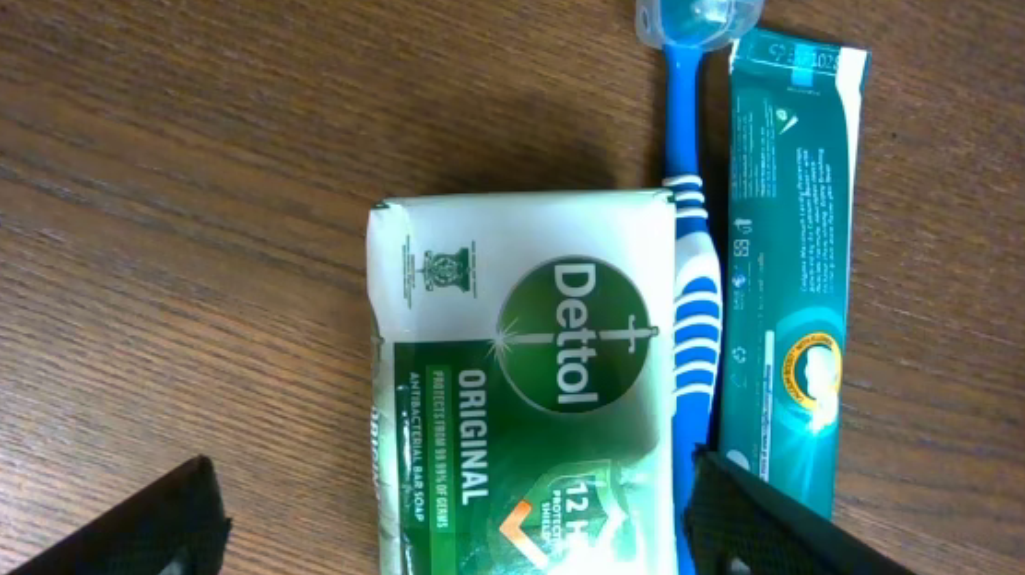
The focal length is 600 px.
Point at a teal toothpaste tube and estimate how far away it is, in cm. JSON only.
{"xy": [797, 78], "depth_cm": 12.5}
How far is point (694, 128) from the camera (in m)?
0.13
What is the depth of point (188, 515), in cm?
8.4
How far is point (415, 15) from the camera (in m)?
0.13
